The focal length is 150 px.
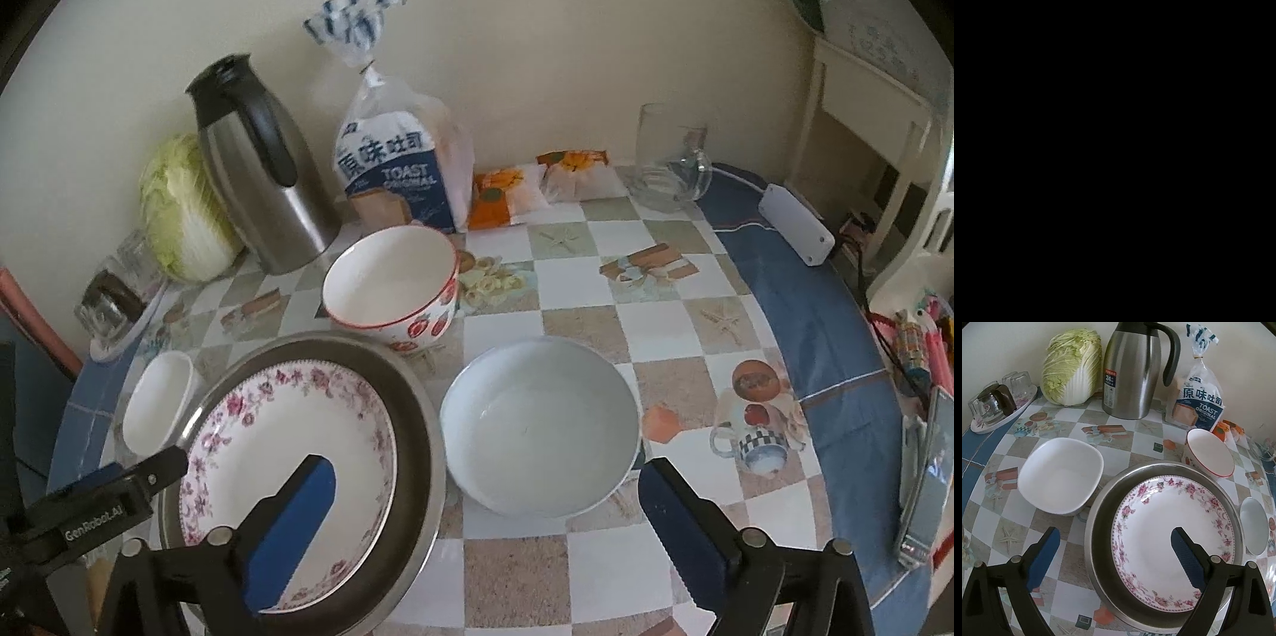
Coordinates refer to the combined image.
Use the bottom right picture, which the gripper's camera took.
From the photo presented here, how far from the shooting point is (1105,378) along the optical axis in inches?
11.01

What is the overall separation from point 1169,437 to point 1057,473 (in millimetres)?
256

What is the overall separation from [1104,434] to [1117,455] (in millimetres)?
63

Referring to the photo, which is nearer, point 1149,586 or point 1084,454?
point 1149,586

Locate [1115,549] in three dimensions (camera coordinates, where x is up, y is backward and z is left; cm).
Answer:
(-7.2, -14.1, 0.3)

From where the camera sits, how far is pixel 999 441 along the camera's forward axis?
27.6 cm

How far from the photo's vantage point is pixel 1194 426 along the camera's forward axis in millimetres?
327

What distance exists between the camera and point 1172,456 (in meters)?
0.294

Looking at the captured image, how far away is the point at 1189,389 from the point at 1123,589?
0.364 metres

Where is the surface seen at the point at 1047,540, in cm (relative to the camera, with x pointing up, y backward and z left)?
(-4.0, -8.3, 4.7)

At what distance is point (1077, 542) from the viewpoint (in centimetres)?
19.4

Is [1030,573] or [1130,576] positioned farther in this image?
[1130,576]

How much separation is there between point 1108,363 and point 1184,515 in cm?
32.3

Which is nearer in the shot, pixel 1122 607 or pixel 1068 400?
pixel 1122 607

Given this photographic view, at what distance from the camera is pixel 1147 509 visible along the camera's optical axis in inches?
7.74

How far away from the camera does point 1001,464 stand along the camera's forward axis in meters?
0.244

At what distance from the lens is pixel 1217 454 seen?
0.263 m
